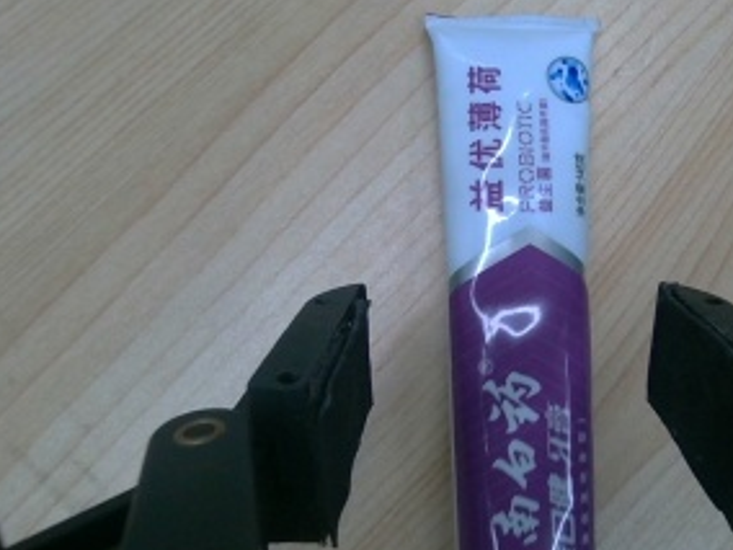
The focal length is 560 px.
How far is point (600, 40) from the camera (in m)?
0.158
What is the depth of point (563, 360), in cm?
13.0
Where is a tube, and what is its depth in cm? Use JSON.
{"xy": [514, 60], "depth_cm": 14.3}
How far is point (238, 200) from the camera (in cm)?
15.0
